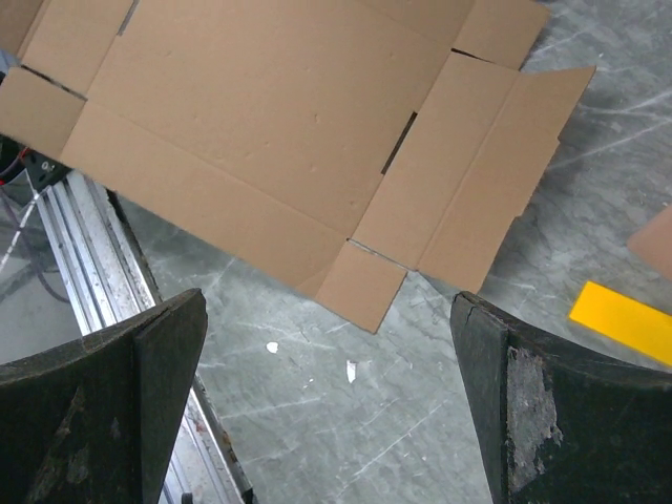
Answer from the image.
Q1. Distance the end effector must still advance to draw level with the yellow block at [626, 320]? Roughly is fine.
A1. 5 cm.

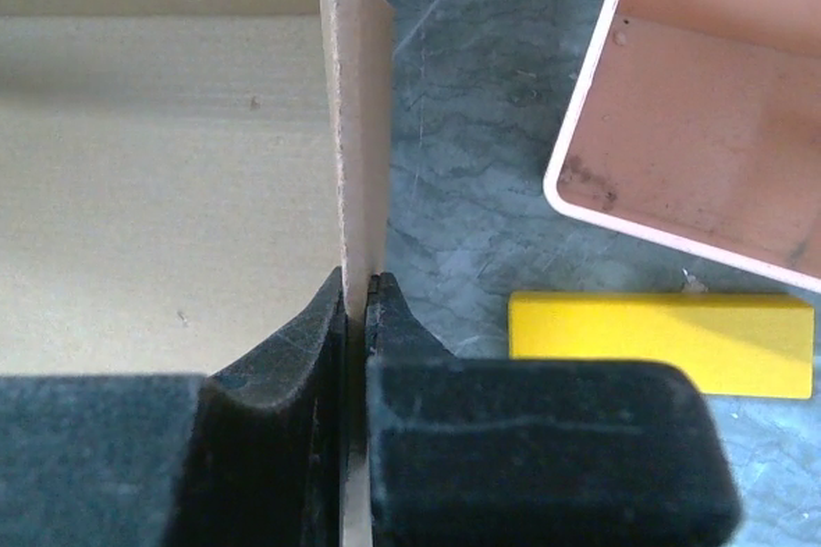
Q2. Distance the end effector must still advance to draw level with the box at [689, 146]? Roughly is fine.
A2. 4 cm.

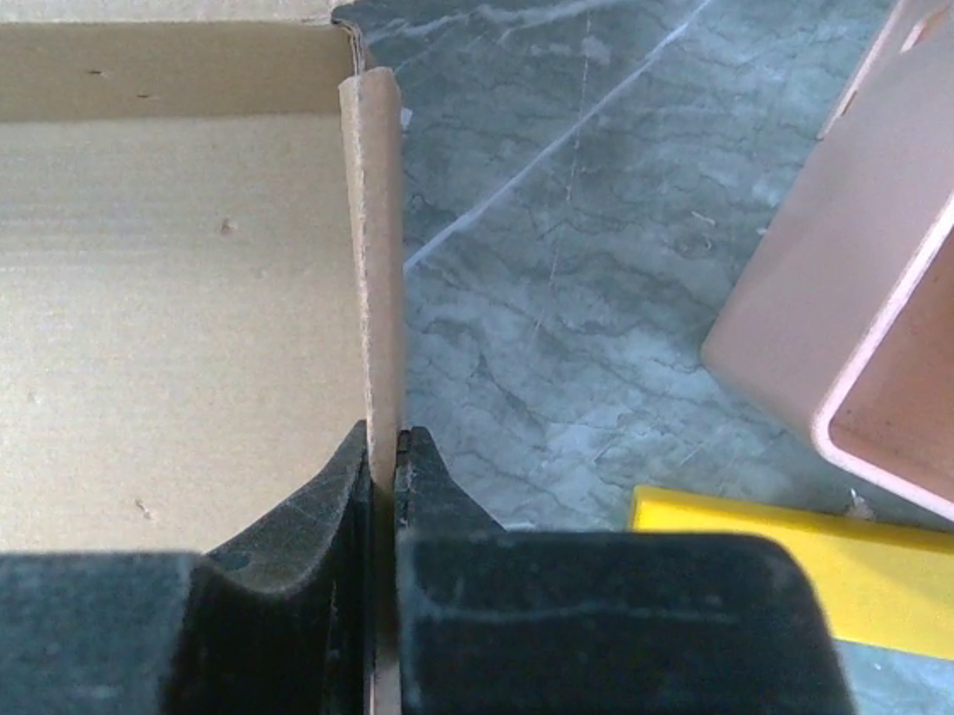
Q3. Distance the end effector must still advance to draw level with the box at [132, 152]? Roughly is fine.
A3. 8 cm.

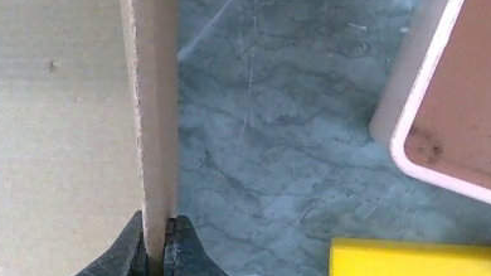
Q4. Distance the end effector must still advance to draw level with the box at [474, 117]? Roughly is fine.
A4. 3 cm.

